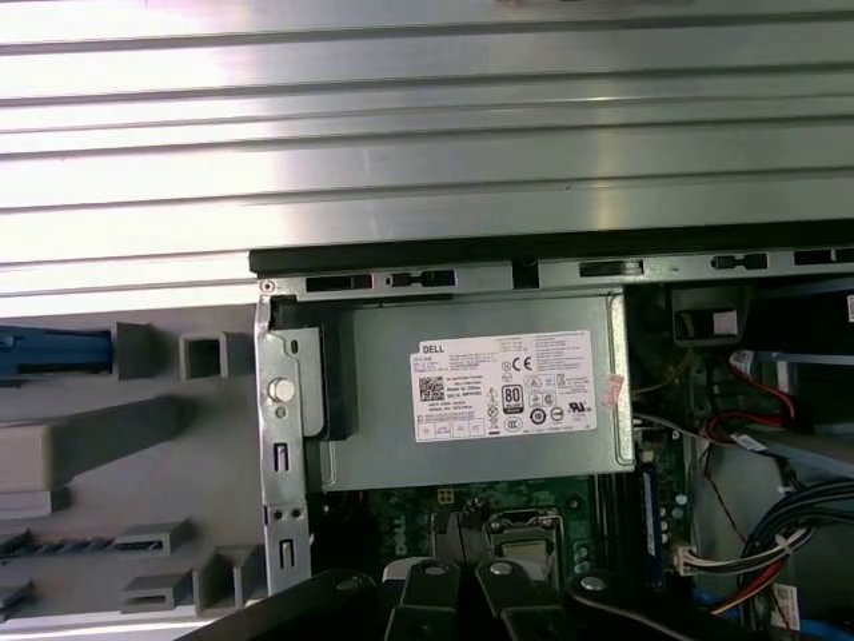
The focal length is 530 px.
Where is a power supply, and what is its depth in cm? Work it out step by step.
Location: (467, 399)
Endpoints: (356, 396), (625, 379)
Span in the image = √((625 - 356)² + (396 - 379)²) = 270 px
True span ≈ 11.4 cm
Distance from the camera = focal length × true span / span in the image = 530 × 11.4 / 270 = 22.4 cm
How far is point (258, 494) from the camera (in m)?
0.370
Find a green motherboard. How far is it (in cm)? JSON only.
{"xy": [407, 509], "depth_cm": 36.0}
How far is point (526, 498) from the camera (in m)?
0.363
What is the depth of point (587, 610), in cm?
10.5
